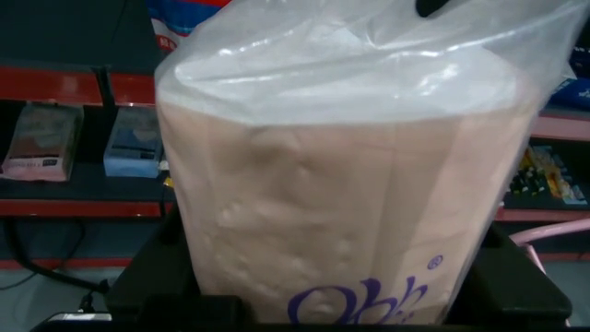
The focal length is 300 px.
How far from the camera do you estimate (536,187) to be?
0.940m

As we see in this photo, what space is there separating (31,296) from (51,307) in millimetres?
71

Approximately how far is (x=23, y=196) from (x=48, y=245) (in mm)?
400

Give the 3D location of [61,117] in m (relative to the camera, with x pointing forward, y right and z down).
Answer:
(0.720, -0.556, -0.119)

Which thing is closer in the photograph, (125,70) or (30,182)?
(125,70)

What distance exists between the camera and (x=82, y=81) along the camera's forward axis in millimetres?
349

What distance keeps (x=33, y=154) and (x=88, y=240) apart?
425mm

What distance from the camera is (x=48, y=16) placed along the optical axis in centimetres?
37.0

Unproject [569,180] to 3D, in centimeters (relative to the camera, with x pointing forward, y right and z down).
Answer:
(98.0, 90.4, 4.3)

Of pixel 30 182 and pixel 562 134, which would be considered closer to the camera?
pixel 562 134

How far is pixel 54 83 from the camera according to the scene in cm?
34.5

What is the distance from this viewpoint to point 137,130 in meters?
0.733

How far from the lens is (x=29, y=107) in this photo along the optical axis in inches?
27.94

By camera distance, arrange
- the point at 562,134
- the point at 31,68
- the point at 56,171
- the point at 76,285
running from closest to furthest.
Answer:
the point at 31,68 < the point at 562,134 < the point at 56,171 < the point at 76,285

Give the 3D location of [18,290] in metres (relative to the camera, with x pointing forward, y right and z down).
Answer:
(0.943, -0.856, 0.387)

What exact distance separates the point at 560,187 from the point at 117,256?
4.755 feet

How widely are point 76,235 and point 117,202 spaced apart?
17.21 inches

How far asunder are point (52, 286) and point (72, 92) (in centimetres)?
91.6

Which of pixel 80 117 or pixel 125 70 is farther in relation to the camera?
pixel 80 117

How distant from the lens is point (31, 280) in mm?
955

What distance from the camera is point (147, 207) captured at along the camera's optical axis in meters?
0.713

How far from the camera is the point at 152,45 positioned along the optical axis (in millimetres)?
375

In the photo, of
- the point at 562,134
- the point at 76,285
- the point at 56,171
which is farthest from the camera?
the point at 76,285
